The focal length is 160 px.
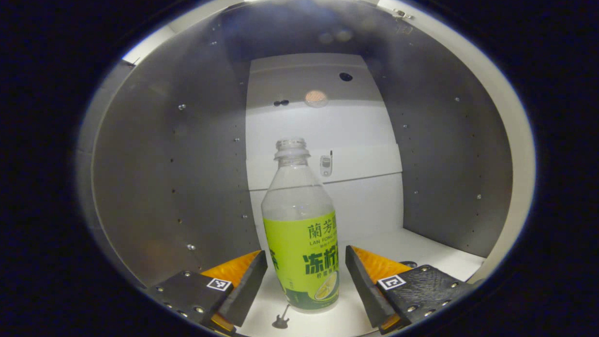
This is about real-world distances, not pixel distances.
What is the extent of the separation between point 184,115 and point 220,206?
153mm

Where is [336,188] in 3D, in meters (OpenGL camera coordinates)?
(0.085, -0.051, -0.342)

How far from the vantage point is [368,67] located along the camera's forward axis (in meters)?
0.36

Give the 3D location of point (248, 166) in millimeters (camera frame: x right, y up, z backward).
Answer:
(-118, 5, -344)

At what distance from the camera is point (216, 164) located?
0.693 ft

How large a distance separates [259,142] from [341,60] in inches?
16.06

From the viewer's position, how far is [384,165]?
34.6 centimetres

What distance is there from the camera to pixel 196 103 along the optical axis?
6.05 inches

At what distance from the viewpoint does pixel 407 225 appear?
12.02 inches

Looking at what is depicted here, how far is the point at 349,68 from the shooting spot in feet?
1.22

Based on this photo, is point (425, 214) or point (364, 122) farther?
point (364, 122)

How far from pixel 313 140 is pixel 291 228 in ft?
0.92

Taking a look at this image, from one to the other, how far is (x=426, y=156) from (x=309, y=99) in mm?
316

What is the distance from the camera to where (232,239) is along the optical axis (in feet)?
0.71

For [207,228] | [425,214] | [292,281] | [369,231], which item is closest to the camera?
[292,281]

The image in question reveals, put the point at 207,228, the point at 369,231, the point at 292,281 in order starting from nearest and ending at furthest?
the point at 292,281 → the point at 207,228 → the point at 369,231

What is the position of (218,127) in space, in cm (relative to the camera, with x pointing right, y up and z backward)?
(-13.3, 7.7, -22.3)

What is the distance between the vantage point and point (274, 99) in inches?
14.19

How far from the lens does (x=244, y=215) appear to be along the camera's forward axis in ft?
0.94

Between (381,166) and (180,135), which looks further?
(381,166)

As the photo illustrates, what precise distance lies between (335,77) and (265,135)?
0.28 metres

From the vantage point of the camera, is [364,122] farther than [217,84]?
Yes

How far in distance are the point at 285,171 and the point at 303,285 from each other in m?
0.12
